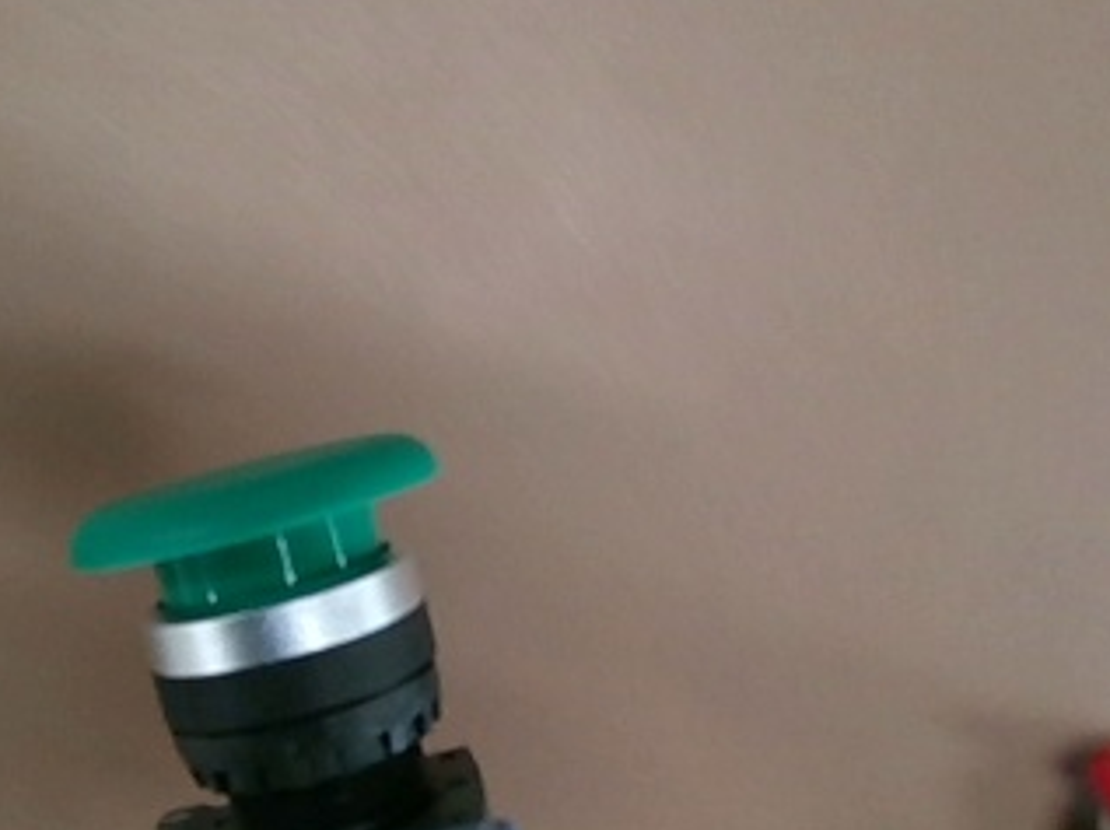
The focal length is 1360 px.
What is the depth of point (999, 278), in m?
0.286
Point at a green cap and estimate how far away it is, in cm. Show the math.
Pixel: (264, 530)
Edges: (242, 468), (278, 599)
Span in the image = √((278 - 242)² + (599 - 468)²) = 136 px
Actual span ≈ 1.4 cm
Depth = focal length × actual span / span in the image = 1360 × 1.4 / 136 = 14.0 cm
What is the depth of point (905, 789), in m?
0.309
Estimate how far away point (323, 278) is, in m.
0.266
